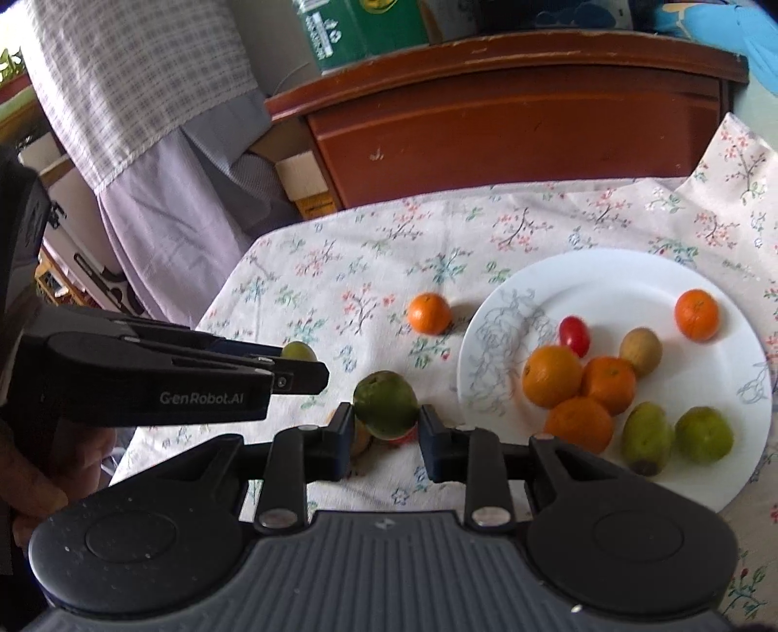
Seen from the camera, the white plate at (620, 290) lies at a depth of 21.5 centimeters.
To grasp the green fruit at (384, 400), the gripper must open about 2.4 centimeters.
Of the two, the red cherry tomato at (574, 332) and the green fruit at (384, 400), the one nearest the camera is the green fruit.
